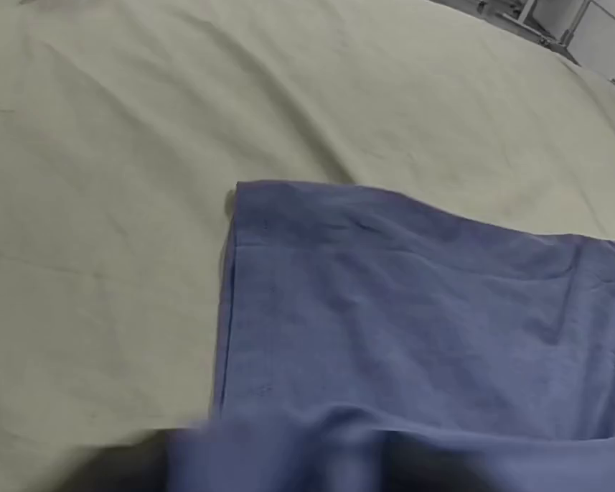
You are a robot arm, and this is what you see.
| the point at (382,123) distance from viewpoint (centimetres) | 33.1 |
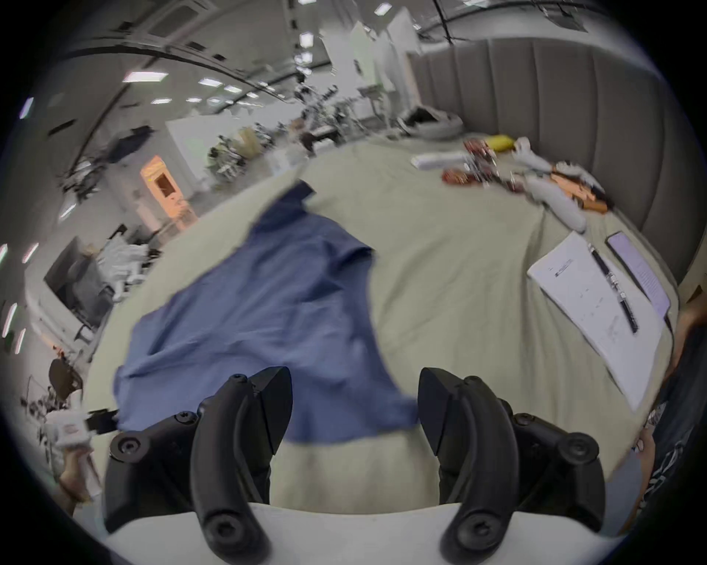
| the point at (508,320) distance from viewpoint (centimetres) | 16.0 |
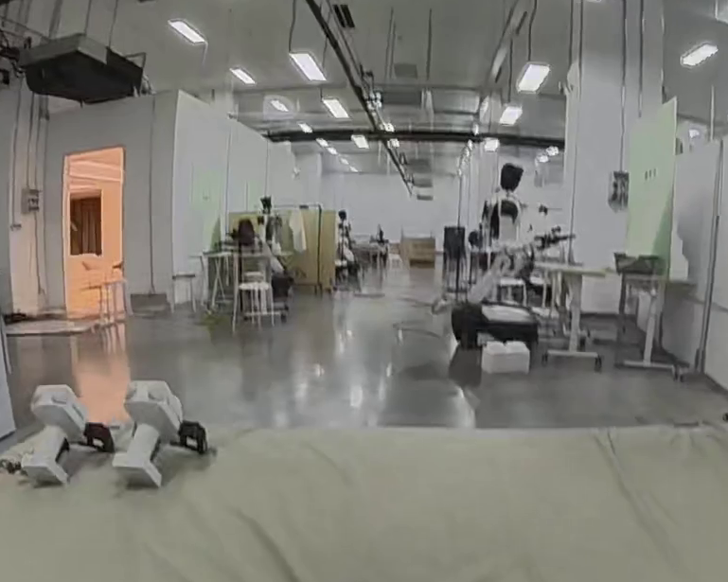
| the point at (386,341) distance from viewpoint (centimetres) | 493.0 |
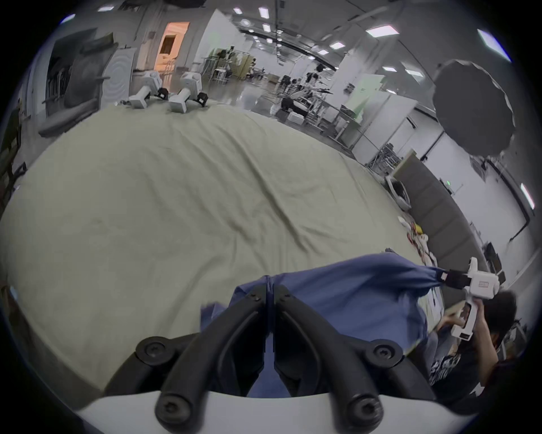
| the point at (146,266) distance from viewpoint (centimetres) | 18.8 |
